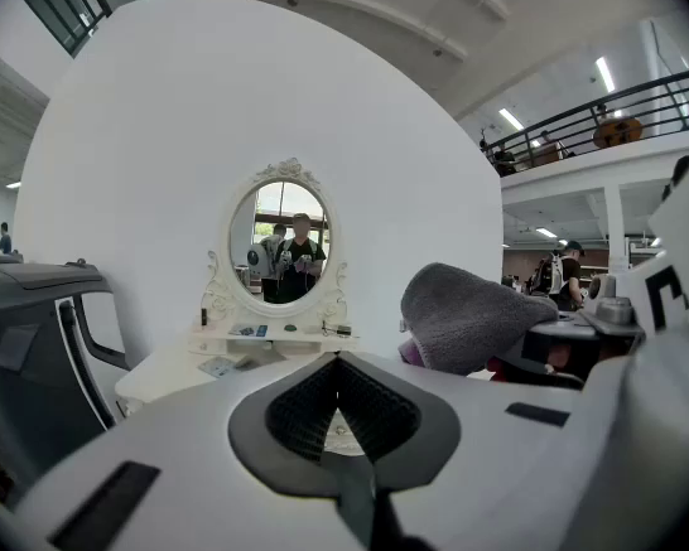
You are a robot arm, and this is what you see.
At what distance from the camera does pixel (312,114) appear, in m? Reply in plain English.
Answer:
Pixel (312,114) appears at a camera distance of 0.736 m.
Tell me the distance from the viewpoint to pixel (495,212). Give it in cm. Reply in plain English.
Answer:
The camera is separated from pixel (495,212) by 126.5 cm.
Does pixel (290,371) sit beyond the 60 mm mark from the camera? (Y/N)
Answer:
Y
